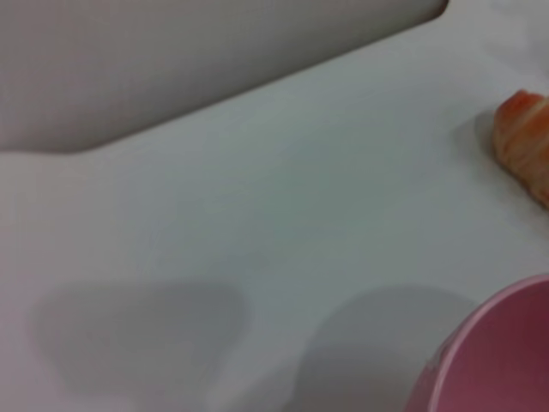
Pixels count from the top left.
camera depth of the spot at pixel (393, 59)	40.6 cm
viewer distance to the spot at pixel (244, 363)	26.7 cm
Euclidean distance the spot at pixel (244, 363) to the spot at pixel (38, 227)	13.6 cm
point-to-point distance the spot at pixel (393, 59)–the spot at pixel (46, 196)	26.9 cm
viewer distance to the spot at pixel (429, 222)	32.9 cm
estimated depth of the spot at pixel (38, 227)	29.2 cm
